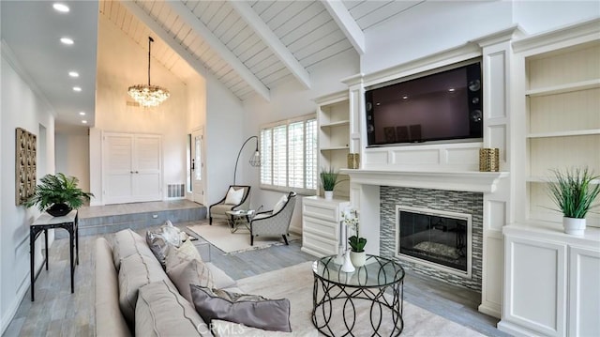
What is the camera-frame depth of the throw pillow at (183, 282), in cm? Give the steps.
Edges: (168, 269), (191, 303)
Real span parallel to the image plane ≈ 23.7 cm
Span in the image = √((191 − 168)² + (303 − 269)²) = 41 px
Focal length ≈ 300 px
Depth = focal length × real span / span in the image = 300 × 23.7 / 41 = 173.4 cm
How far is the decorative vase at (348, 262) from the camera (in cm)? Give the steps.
Edges: (350, 250), (345, 272)
Real span parallel to the image plane ≈ 20.1 cm
Span in the image = √((350 − 345)² + (272 − 250)²) = 23 px
Depth = focal length × real span / span in the image = 300 × 20.1 / 23 = 262.2 cm
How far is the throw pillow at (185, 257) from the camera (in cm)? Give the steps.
Edges: (164, 264), (199, 253)
Real span parallel to the image plane ≈ 25.5 cm
Span in the image = √((199 − 164)² + (264 − 253)²) = 37 px
Depth = focal length × real span / span in the image = 300 × 25.5 / 37 = 206.8 cm
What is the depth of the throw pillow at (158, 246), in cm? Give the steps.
Edges: (148, 230), (165, 268)
Real span parallel to the image plane ≈ 31.2 cm
Span in the image = √((165 − 148)² + (268 − 230)²) = 42 px
Depth = focal length × real span / span in the image = 300 × 31.2 / 42 = 222.9 cm
